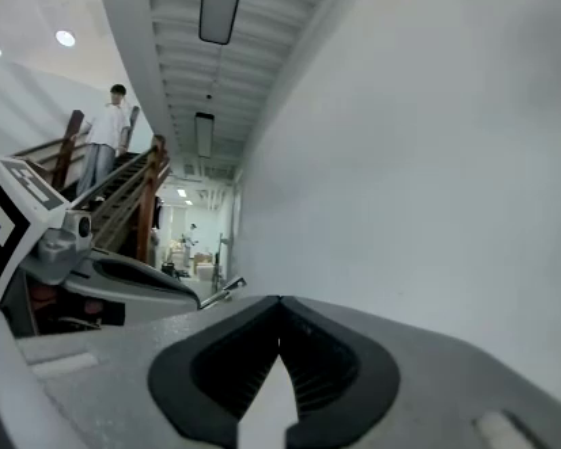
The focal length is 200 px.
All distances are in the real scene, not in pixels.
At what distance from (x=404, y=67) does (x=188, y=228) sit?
4.264m

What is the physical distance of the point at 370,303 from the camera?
20.50 inches

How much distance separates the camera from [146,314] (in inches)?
4.48

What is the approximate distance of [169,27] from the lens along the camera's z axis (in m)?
0.990

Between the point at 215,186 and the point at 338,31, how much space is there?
3.698 m

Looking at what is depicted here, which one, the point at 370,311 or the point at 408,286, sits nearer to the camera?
the point at 408,286

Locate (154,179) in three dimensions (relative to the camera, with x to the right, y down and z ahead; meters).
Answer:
(-1.704, -0.570, 2.427)

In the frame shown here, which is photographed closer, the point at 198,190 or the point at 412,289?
the point at 412,289

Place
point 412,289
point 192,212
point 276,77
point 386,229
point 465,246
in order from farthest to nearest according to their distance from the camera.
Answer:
point 192,212 > point 276,77 > point 386,229 > point 412,289 > point 465,246

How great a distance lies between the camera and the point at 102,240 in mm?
1502

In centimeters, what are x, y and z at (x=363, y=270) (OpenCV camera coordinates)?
(23.4, 13.5, 55.6)

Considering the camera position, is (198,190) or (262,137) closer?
(262,137)

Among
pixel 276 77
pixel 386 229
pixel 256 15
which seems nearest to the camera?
pixel 386 229

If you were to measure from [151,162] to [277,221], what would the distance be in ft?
7.097

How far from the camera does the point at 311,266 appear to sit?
33.48 inches

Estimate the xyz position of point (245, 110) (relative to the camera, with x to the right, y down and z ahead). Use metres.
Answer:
(-0.427, -1.361, 2.177)

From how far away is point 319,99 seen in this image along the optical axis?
2.724 ft

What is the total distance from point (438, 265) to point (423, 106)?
1.144ft

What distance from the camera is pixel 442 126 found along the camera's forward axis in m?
0.324

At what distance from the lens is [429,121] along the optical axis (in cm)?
34.9

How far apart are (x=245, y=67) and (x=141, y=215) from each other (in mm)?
2186

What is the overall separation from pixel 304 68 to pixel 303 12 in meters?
0.490

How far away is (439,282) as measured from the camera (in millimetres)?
340
